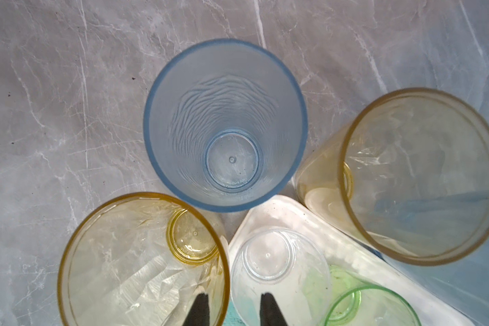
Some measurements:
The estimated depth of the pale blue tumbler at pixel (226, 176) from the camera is 25.4 centimetres.
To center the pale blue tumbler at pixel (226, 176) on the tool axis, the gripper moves 1.0 centimetres to the left and 3.0 centimetres down.
